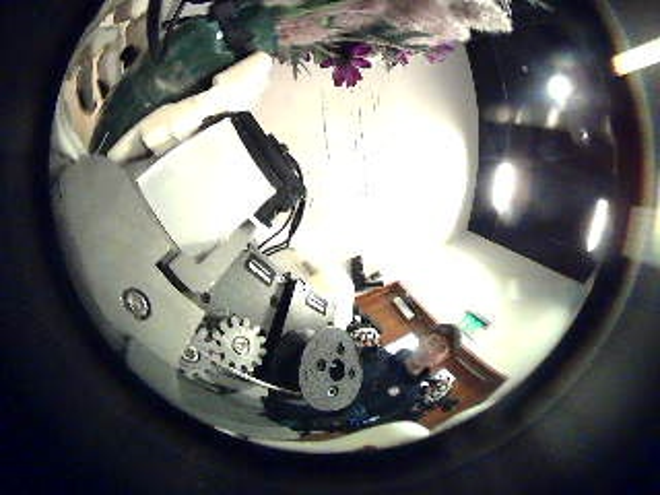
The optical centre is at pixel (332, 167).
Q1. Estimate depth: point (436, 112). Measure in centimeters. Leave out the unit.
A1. 129

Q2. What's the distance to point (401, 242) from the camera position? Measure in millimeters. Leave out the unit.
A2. 1383

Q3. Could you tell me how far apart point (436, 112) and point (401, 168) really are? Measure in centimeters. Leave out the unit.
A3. 68

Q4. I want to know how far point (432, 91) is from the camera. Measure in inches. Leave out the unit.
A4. 49

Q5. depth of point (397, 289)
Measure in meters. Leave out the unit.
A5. 1.24

